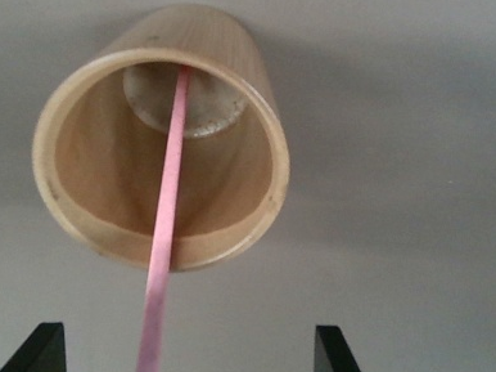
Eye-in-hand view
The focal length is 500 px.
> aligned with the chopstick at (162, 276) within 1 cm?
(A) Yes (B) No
(B)
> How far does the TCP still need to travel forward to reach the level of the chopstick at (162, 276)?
0.7 cm
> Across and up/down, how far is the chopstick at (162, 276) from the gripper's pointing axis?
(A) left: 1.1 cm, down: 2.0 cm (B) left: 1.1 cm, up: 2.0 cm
(B)
